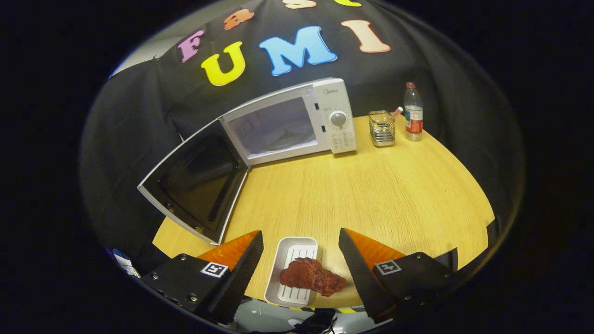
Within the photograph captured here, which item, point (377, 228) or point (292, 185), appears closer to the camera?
point (377, 228)

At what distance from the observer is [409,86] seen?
0.280m

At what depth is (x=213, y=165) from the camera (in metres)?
0.363

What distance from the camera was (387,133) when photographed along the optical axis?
38.6 cm

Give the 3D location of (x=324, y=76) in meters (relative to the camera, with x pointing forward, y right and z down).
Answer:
(0.593, 0.115, -0.538)

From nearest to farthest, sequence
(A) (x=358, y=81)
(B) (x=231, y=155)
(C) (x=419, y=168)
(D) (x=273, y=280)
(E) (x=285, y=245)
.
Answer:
(D) (x=273, y=280) → (E) (x=285, y=245) → (C) (x=419, y=168) → (B) (x=231, y=155) → (A) (x=358, y=81)

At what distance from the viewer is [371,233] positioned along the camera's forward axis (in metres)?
0.234

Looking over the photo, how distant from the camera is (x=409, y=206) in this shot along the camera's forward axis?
9.45 inches

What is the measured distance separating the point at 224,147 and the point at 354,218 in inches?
16.55

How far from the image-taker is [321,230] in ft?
0.903

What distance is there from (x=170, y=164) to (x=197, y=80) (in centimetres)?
83.7

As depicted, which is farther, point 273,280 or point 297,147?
point 297,147

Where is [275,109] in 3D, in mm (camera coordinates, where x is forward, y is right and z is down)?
(376, -70, -197)

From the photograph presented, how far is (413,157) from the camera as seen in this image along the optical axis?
32.6 cm

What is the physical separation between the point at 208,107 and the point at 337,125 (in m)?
0.823

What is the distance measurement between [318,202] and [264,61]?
0.801m

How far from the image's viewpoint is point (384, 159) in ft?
1.197

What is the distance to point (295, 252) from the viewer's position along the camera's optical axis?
0.780ft

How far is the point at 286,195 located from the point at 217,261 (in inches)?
12.10

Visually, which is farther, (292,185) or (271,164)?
(271,164)

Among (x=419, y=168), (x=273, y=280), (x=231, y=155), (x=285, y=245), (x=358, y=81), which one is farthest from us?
(x=358, y=81)

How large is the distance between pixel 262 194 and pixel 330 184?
188 millimetres

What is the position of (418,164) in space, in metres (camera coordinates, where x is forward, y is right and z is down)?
(0.304, 0.300, -0.025)
